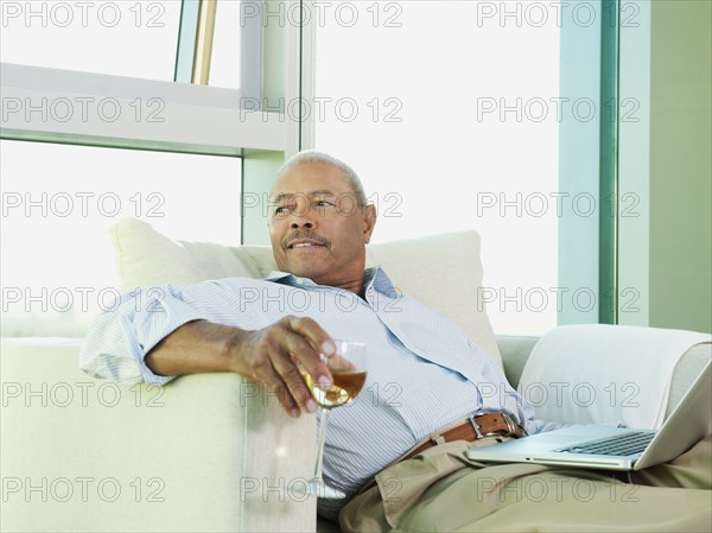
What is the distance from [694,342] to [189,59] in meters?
1.74

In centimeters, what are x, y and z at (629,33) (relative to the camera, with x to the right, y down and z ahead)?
(103, -88, 395)

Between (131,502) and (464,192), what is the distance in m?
2.34

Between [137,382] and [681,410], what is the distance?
76cm

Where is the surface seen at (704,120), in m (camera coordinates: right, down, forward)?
(1.30, -0.54, 3.90)

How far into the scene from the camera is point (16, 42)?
112 inches

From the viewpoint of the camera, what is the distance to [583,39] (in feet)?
12.9

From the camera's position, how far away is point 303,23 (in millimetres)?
3117

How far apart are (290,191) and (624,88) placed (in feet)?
7.04

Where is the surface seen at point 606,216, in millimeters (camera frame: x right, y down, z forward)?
(951, -189, 3963)

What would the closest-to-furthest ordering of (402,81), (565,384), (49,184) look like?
(565,384)
(49,184)
(402,81)

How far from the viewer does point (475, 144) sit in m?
3.69

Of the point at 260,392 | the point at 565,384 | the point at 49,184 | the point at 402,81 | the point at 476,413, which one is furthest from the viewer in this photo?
the point at 402,81

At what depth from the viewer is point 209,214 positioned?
3.11m

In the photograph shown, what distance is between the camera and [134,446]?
4.98ft

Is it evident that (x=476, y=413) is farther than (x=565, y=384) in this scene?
No

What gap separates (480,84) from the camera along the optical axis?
3.71 metres

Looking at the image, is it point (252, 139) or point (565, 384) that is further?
point (252, 139)

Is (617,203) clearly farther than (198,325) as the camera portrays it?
Yes

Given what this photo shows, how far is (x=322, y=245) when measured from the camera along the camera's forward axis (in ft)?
7.14

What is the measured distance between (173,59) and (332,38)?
495 millimetres

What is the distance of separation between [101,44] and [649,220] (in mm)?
2092

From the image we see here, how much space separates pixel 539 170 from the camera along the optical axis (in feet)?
12.7
